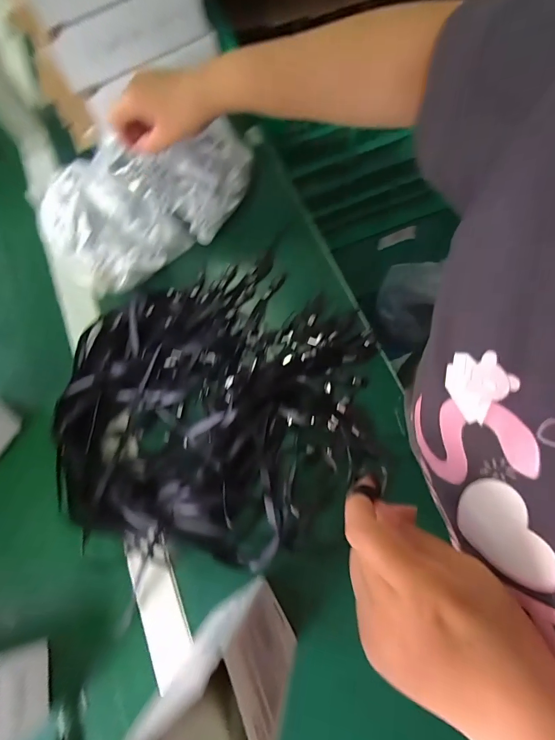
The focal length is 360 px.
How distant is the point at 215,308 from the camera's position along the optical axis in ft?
1.414

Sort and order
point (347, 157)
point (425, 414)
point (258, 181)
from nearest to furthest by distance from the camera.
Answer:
point (425, 414) → point (258, 181) → point (347, 157)

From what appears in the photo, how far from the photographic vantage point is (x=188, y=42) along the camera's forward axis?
0.477 metres

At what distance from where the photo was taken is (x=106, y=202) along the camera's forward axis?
17.00 inches

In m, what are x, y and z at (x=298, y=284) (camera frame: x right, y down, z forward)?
(0.026, -0.106, 0.441)

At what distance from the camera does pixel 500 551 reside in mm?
198

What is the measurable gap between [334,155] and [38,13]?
429 millimetres

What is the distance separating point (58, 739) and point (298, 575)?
0.257m

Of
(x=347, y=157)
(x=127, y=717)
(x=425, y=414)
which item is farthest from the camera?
(x=347, y=157)

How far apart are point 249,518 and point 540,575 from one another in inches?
9.38

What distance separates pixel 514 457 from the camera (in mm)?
186

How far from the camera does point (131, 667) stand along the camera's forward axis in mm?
352

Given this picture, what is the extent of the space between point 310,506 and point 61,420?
0.284 m

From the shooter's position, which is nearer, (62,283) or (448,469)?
(448,469)

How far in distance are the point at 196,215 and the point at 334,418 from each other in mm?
313

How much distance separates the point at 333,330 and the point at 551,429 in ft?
0.872

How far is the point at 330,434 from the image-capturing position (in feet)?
1.258

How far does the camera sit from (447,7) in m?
0.296

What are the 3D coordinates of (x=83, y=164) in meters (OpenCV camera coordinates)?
(-0.238, -0.252, 0.437)

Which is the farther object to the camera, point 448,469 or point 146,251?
point 146,251

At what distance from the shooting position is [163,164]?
439 millimetres

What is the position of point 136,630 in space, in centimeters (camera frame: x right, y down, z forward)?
(-14.6, 27.1, 37.1)

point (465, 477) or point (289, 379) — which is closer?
point (465, 477)
